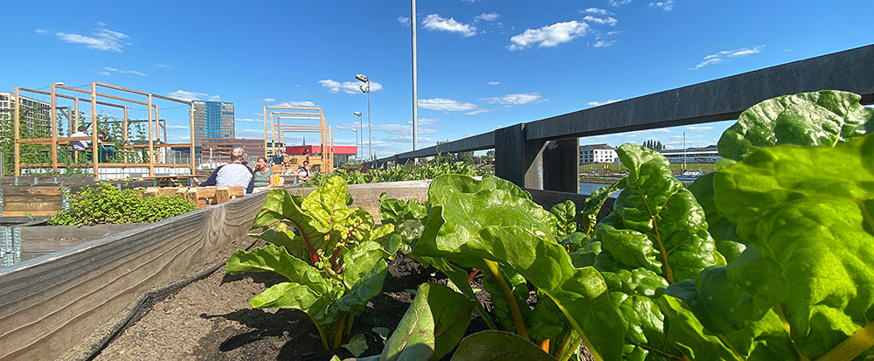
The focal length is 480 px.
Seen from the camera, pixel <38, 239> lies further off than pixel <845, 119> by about 2.25m.
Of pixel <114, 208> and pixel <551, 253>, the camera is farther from pixel <114, 208>.
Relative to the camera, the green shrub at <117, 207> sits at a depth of 4.19m.
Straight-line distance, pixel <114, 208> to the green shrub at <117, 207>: 0.03m.
